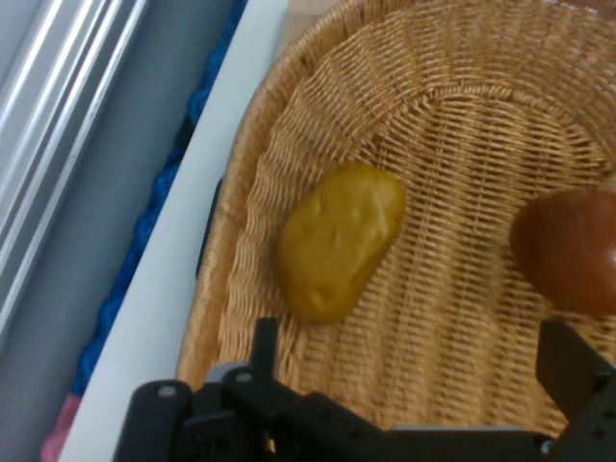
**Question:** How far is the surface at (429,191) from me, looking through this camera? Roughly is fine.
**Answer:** roughly 350 millimetres

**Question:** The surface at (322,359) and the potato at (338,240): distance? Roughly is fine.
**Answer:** roughly 81 millimetres

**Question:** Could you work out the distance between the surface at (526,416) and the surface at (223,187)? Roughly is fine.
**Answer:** roughly 205 millimetres

